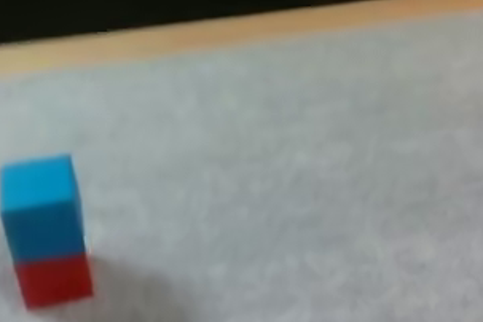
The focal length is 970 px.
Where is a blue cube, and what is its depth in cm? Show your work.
Location: (40, 203)
Edges: (33, 159), (47, 259)
Size in pixels = sqrt((47 - 33)^2 + (259 - 159)^2) = 101 px
True size ≈ 5.3 cm
Depth = focal length * true size / size in pixels = 970 * 5.3 / 101 = 50.9 cm
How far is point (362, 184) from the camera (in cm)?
60.5
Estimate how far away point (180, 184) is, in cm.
61.6
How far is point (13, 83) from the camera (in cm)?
72.2
